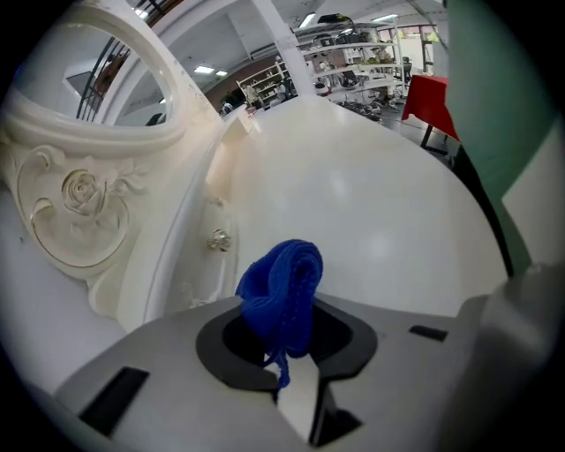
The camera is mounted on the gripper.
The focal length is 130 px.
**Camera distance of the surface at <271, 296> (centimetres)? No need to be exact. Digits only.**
7

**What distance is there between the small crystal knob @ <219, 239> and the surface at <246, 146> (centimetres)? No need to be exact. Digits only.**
33

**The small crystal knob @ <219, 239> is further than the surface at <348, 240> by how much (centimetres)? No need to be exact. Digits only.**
2

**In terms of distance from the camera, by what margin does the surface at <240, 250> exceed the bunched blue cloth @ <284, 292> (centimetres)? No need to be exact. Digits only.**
10

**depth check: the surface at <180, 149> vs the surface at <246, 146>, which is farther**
surface at <246, 146>

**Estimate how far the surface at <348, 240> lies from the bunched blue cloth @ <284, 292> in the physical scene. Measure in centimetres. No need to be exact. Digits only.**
9

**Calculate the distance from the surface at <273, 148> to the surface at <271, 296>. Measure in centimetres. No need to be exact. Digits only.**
31

